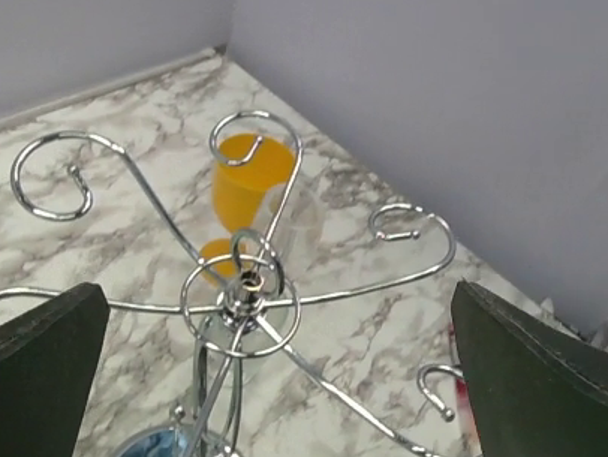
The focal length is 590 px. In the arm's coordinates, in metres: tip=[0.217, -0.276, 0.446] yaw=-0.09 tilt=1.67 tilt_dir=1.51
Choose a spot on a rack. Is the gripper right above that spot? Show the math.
Rack: pixel (249, 289)
Going straight down, the gripper lands: below the picture
Offset right in the picture ≈ 0.006 m
Offset up in the picture ≈ 0.078 m
Picture right, in the arm's axes = (cos(yaw), sin(yaw)) = (cos(-0.09), sin(-0.09)) = (0.996, -0.090)
Picture up, in the arm's axes = (-sin(yaw), cos(yaw)) = (0.090, 0.996)
Move = offset right × picture right + offset up × picture up = 0.006 × (0.996, -0.090) + 0.078 × (0.090, 0.996) = (0.013, 0.077) m
Target = tip + move = (0.217, -0.276) + (0.013, 0.077) = (0.230, -0.199) m
Distance to move = √(0.013² + 0.077²) = 0.078 m
Lined up (within 0.02 m)? 0.078 ≥ 0.02, so no
